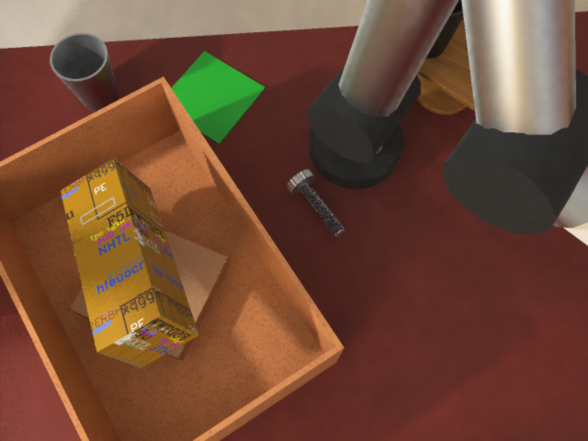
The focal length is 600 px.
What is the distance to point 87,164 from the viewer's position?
762 mm

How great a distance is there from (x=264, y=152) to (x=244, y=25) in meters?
1.00

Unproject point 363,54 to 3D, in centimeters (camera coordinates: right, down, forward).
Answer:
(6.6, -15.8, 56.9)

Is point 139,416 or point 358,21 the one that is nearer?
point 139,416

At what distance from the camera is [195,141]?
725 mm

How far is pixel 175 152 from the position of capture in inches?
31.76

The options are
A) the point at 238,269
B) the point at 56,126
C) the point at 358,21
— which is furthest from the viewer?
the point at 358,21

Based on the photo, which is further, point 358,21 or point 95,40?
point 358,21

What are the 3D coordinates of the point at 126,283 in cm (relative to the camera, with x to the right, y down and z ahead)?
(-15.9, 6.0, 56.6)

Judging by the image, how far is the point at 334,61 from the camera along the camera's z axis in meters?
0.86

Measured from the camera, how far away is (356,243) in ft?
2.51

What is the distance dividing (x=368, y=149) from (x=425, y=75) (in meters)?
0.15

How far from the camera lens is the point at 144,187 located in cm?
68.7

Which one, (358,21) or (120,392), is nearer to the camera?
(120,392)

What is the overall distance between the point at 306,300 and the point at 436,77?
33.4cm

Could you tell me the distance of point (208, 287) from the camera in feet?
2.33

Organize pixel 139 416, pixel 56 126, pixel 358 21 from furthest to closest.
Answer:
pixel 358 21
pixel 56 126
pixel 139 416

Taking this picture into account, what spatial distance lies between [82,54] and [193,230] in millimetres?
281

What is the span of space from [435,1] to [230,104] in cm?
41.8

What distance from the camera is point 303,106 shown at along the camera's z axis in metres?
0.84

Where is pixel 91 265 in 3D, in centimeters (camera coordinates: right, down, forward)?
(-20.0, 4.5, 59.1)

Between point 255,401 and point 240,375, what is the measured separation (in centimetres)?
12.5

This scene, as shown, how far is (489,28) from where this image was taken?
39.9 centimetres
